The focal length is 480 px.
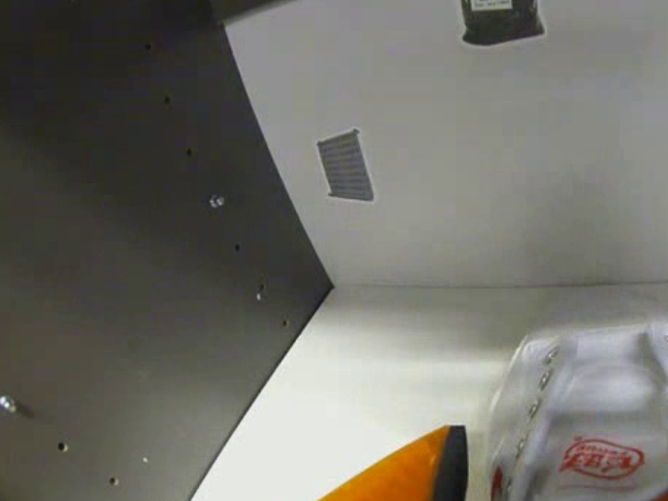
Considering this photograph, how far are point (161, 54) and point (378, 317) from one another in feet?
0.676

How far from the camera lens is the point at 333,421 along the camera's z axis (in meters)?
0.231

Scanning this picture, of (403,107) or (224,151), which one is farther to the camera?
(224,151)

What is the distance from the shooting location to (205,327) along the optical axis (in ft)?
0.772

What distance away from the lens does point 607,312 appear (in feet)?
0.699

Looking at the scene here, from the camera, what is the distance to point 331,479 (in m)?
0.199

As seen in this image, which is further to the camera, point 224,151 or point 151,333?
point 224,151

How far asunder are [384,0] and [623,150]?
0.439 feet

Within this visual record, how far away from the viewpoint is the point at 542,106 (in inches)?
7.06

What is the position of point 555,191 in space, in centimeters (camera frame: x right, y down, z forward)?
(10.5, -3.2, 20.3)

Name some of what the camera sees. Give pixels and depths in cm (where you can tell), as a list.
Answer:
- cabinet shelf (386, 353): 25.9 cm
- white sneaker (598, 434)

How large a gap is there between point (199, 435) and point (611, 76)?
0.277m

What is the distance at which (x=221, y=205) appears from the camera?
0.805 feet

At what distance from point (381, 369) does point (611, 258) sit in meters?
0.143

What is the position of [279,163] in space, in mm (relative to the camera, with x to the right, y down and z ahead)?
(-34, -56, 270)

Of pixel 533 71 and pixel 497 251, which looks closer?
pixel 533 71

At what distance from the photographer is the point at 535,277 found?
0.248 m

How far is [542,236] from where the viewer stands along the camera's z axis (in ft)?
0.734
